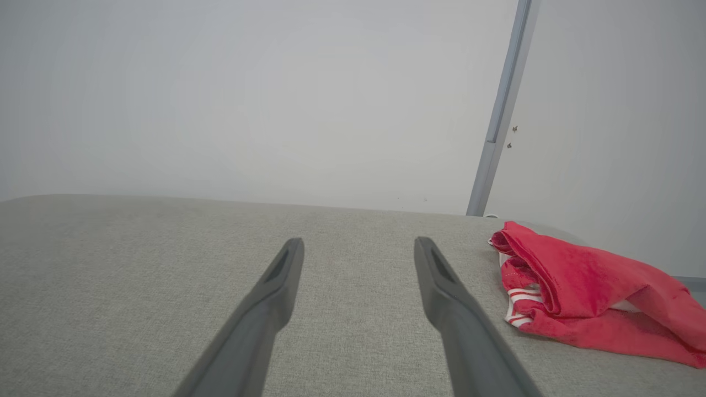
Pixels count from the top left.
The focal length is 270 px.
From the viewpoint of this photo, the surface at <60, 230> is 36.5 cm away.
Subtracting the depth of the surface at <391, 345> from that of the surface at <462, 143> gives 36.6 cm.
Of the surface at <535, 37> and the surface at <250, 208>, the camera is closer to the surface at <250, 208>.
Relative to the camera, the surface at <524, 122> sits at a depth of 59.0 cm.
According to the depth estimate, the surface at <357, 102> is 55.0 cm from the camera.
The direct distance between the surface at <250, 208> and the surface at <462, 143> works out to 45.5 cm.
